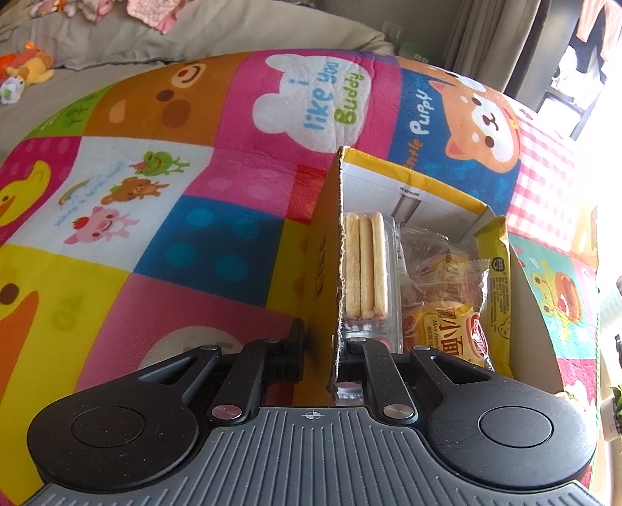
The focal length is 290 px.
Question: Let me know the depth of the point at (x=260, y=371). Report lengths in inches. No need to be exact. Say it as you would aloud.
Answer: Three inches

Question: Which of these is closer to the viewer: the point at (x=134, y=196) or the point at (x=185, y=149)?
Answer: The point at (x=134, y=196)

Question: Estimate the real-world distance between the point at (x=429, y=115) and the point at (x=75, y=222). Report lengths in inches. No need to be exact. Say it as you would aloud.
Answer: Sixteen inches

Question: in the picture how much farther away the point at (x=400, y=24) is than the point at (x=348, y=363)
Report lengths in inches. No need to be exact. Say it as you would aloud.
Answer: Twenty-eight inches

